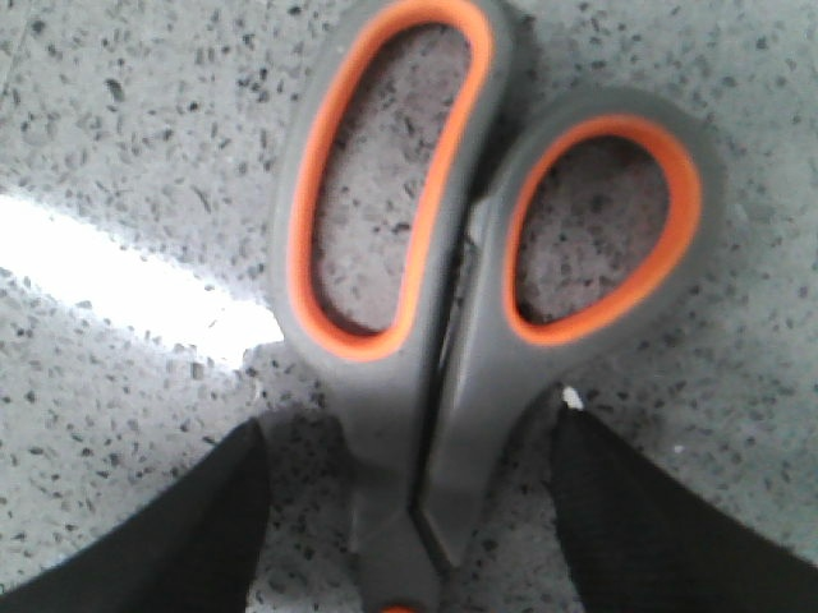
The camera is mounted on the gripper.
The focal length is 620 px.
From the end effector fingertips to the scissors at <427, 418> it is 0.9 cm.
